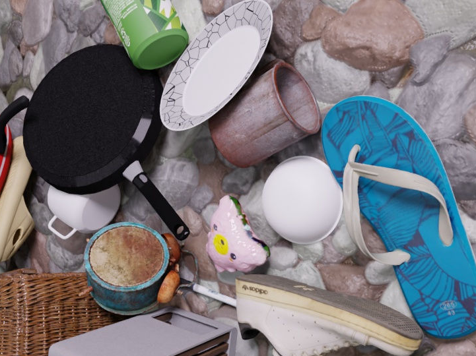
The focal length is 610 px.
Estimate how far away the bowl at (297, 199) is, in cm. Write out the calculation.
Endpoints: (301, 155), (301, 244)
Actual size ≈ 10.8 cm
Size in the image = 244 − 155 = 89 px
Distance from the camera = focal length × actual size / size in the image = 610 × 10.8 / 89 = 74.0 cm
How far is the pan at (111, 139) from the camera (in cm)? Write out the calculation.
Endpoints: (68, 56), (184, 239)
Actual size ≈ 29.9 cm
Size in the image = √((184 − 68)² + (239 − 56)²) = 217 px
Distance from the camera = focal length × actual size / size in the image = 610 × 29.9 / 217 = 84.1 cm
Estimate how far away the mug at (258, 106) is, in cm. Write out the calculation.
Endpoints: (212, 139), (310, 87)
Actual size ≈ 13.3 cm
Size in the image = √((310 − 212)² + (139 − 87)²) = 111 px
Distance from the camera = focal length × actual size / size in the image = 610 × 13.3 / 111 = 73.1 cm
